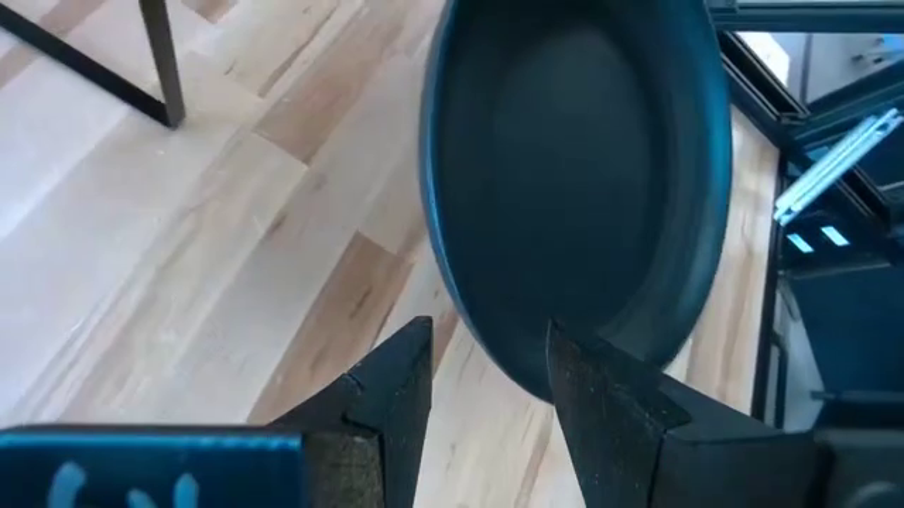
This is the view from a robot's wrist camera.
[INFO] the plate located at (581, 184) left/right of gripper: right
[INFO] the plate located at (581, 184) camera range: 205mm
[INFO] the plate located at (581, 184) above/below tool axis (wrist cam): up by 17mm
